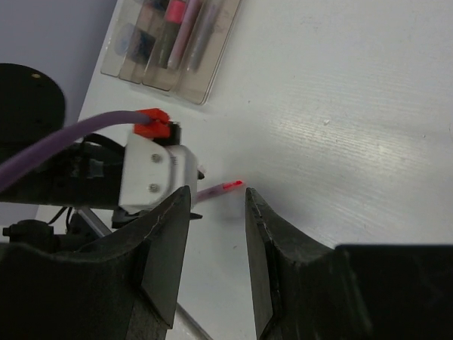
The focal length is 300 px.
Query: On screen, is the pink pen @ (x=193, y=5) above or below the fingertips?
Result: Above
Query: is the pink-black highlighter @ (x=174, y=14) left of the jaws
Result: Yes
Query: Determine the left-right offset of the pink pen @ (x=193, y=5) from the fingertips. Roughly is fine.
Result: Left: 5 centimeters
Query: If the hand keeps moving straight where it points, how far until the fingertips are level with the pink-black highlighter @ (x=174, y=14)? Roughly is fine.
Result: 39 centimeters
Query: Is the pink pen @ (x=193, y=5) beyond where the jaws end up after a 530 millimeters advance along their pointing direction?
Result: No
